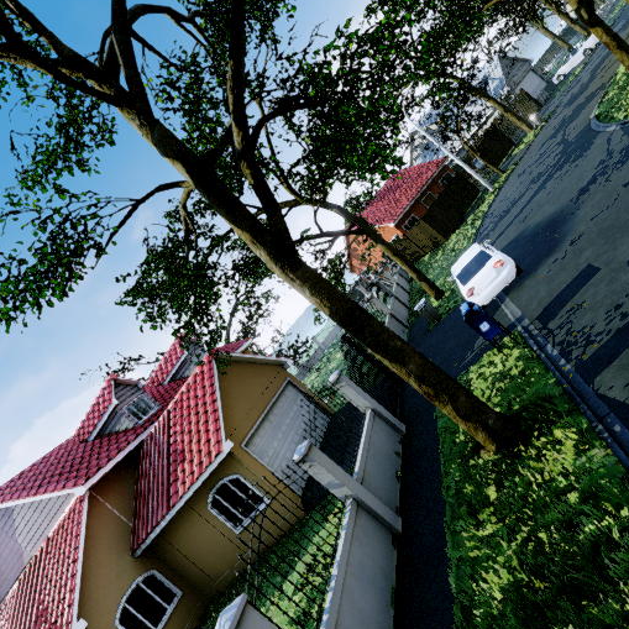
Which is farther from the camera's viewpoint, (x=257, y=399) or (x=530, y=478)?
(x=257, y=399)

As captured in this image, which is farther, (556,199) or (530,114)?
(530,114)

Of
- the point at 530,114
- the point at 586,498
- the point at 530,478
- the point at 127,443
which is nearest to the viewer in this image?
the point at 586,498

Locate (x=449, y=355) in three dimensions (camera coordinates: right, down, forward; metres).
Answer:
(4.14, 1.24, 12.17)

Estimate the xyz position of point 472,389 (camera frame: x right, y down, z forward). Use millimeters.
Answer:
(3664, 1738, 9192)

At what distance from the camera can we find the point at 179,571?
48.1 feet

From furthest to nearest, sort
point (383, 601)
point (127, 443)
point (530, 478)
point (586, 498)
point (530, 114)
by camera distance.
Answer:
1. point (530, 114)
2. point (127, 443)
3. point (383, 601)
4. point (530, 478)
5. point (586, 498)

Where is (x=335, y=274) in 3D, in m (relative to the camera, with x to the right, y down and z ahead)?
(1.12, -2.14, 21.15)

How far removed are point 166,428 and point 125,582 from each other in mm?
5087

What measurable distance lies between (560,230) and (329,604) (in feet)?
38.0

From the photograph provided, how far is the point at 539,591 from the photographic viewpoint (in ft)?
14.4

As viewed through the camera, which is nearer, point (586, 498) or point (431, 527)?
point (586, 498)

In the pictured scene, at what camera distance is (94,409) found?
1932 cm

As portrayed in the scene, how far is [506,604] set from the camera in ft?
15.3

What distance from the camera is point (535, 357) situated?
8.18 meters

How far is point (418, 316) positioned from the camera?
19623 mm

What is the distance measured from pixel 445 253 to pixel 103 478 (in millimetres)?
22579

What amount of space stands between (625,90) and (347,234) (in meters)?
12.4

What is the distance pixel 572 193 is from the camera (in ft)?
43.3

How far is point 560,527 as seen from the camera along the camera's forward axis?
4.77m

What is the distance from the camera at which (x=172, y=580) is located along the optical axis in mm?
14481

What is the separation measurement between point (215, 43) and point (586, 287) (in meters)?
15.2

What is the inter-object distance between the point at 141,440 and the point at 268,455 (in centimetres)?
696
